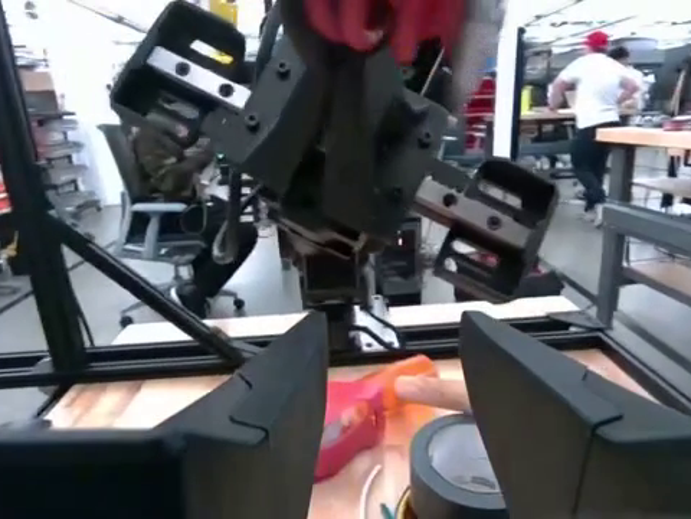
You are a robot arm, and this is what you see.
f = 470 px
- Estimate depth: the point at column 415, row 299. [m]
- 2.85 m
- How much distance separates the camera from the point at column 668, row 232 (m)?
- 1.69 m
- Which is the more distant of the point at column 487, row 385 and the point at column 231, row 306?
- The point at column 231, row 306
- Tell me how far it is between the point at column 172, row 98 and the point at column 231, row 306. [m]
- 2.76 m
